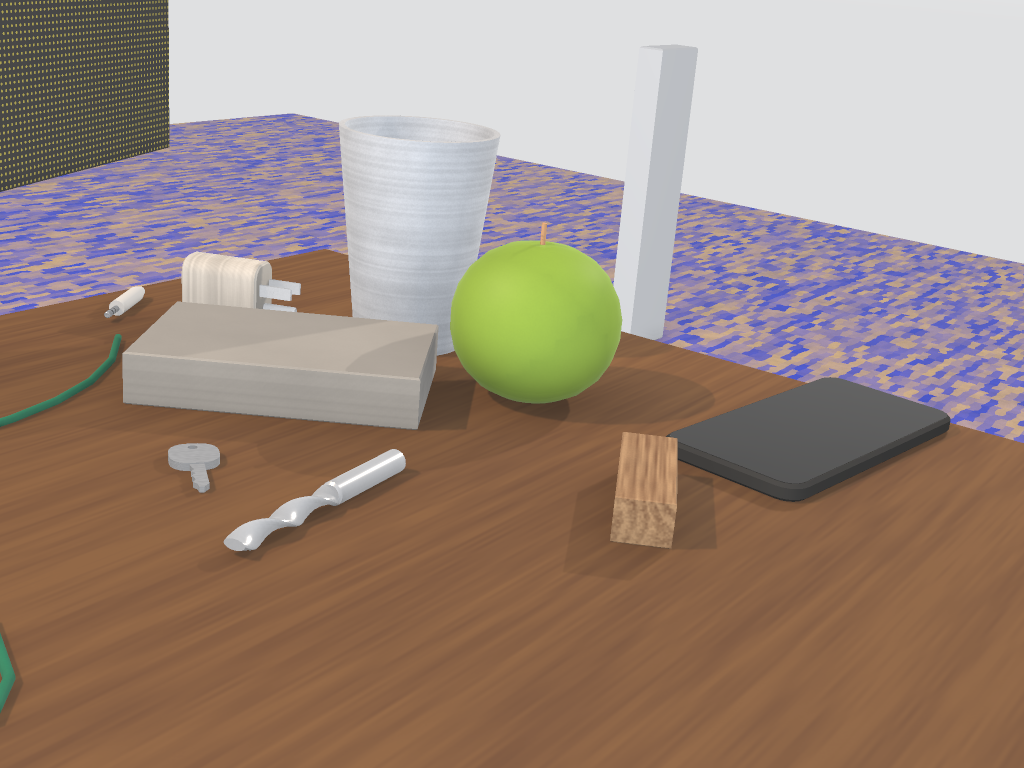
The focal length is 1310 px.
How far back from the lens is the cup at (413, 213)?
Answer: Maybe 25.8 in.
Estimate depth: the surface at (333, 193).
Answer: The depth is 196.2 in.
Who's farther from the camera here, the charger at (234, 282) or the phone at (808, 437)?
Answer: The charger.
